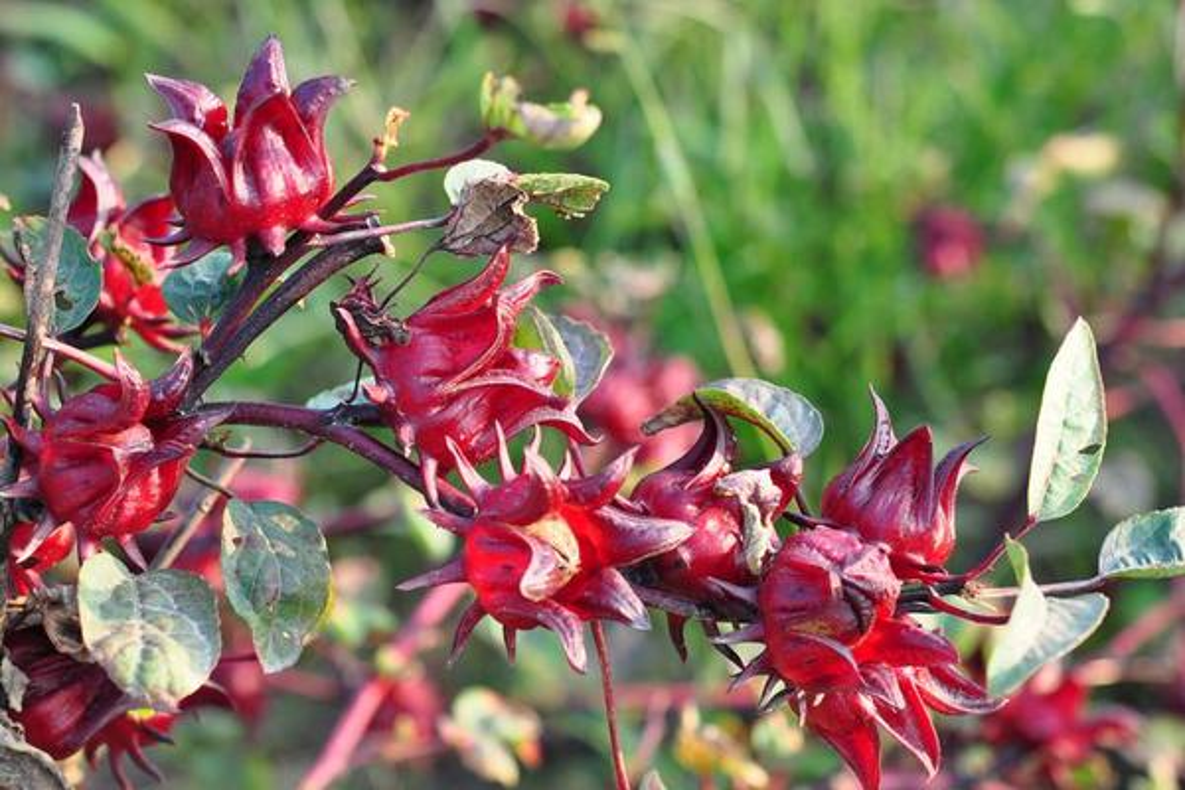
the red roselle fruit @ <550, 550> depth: 37 centimetres.
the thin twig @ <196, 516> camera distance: 46 centimetres.
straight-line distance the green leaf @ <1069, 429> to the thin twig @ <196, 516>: 18 centimetres.
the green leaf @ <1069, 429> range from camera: 43 centimetres.
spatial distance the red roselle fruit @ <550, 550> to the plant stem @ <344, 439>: 5 centimetres.
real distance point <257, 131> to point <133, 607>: 9 centimetres.
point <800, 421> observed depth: 44 centimetres.
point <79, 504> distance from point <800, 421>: 14 centimetres.
